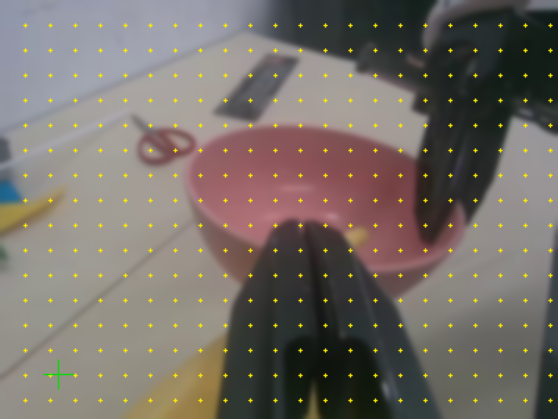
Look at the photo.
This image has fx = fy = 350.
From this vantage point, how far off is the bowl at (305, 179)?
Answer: approx. 222 mm
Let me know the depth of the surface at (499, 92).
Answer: approx. 138 mm
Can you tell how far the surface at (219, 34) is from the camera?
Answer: approx. 784 mm
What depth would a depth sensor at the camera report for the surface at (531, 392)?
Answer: approx. 276 mm
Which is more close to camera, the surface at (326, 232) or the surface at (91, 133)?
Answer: the surface at (326, 232)
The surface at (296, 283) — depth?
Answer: approx. 65 mm
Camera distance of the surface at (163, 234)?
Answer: approx. 383 mm
